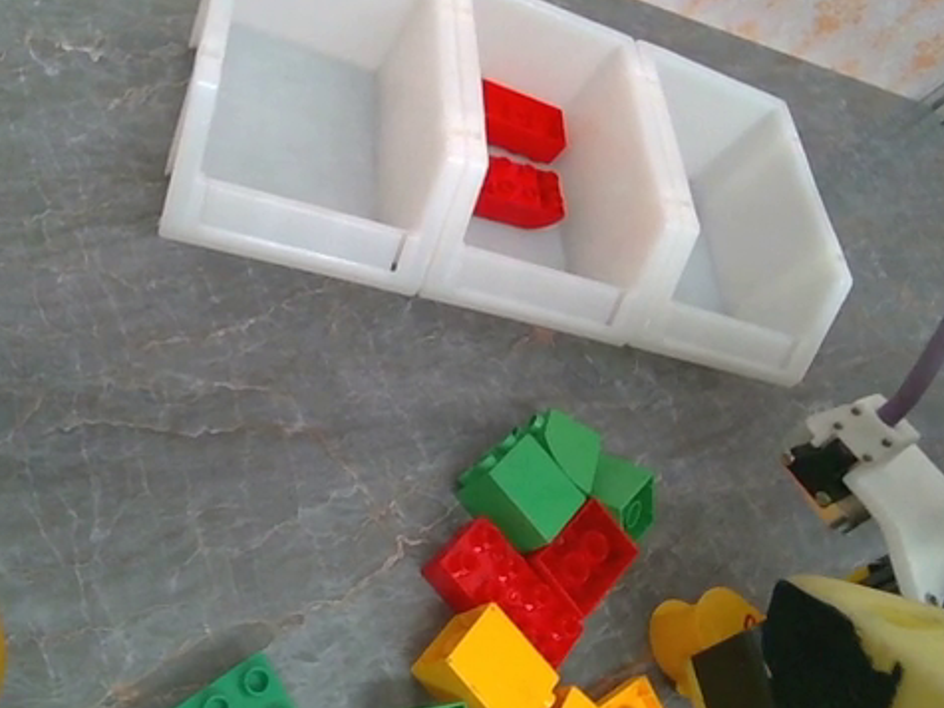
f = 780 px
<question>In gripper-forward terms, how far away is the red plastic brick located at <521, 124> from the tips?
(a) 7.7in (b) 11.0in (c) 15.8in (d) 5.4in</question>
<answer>(c) 15.8in</answer>
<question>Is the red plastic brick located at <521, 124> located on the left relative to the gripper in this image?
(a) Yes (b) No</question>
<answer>(b) No</answer>
